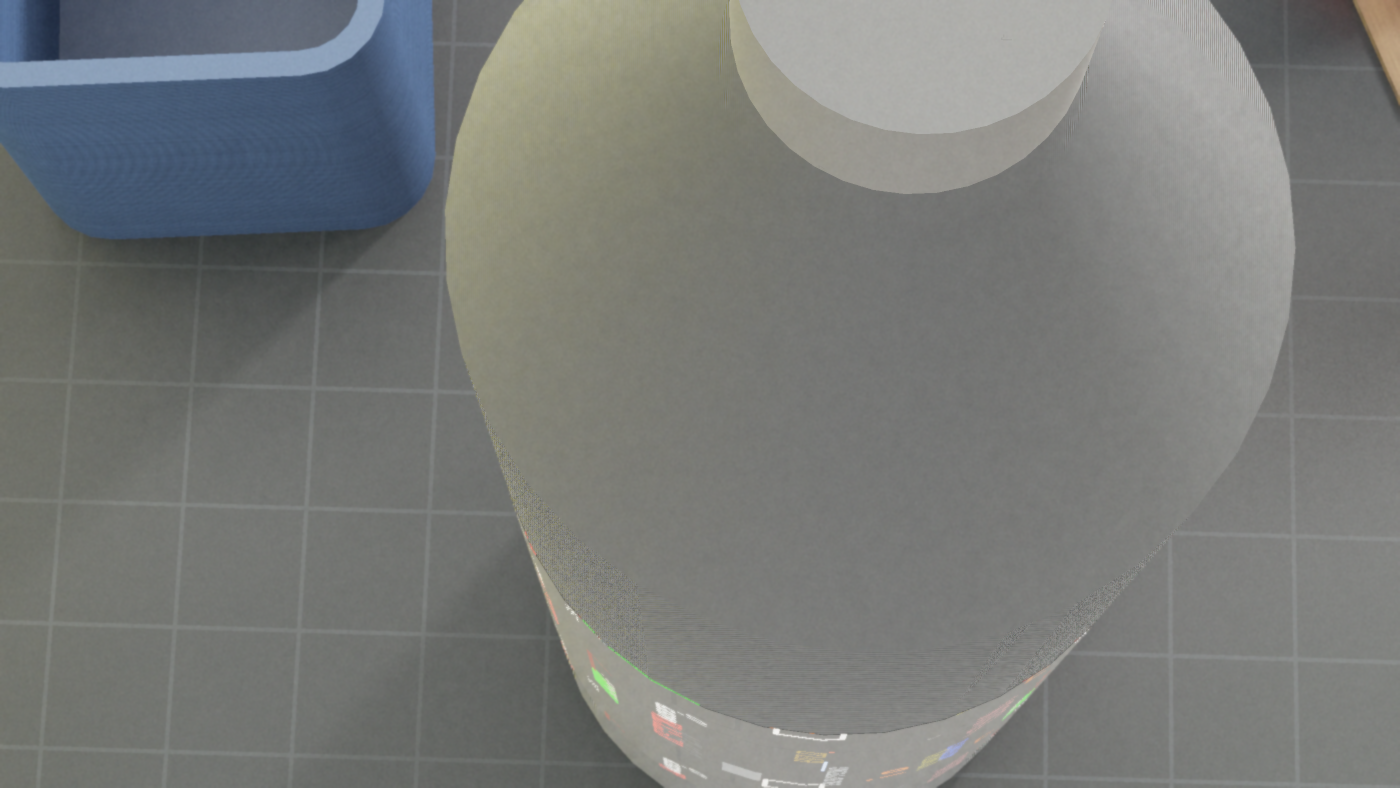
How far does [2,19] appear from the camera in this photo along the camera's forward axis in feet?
1.65

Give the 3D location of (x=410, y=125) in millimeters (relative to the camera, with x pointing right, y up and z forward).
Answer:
(-51, 47, 513)

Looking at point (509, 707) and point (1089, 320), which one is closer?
point (1089, 320)

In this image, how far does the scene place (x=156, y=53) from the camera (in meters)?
0.55

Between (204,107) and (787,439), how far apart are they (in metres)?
0.23

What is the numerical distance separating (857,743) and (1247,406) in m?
0.10

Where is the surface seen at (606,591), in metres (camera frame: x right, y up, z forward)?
(-0.010, -0.022, 0.321)

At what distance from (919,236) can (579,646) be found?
0.18 meters

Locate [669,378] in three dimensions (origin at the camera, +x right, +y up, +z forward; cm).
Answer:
(-0.3, 0.1, 27.3)

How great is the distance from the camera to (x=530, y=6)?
305mm

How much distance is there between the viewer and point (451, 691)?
1.727 feet

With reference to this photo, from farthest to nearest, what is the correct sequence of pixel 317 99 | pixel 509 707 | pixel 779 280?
pixel 509 707, pixel 317 99, pixel 779 280

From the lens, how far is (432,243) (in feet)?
1.79

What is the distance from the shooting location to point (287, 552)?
0.53 meters

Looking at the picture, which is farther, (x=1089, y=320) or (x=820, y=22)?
(x=1089, y=320)

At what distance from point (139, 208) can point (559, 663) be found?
0.11 m

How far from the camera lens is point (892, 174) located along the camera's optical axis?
23.5 cm

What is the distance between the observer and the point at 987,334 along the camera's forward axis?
0.26 m

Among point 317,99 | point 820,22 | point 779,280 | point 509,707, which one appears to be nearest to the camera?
point 820,22

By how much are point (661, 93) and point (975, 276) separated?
0.108 feet

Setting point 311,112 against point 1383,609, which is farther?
point 1383,609

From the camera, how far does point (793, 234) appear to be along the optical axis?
0.25 m

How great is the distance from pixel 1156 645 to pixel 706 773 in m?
0.11
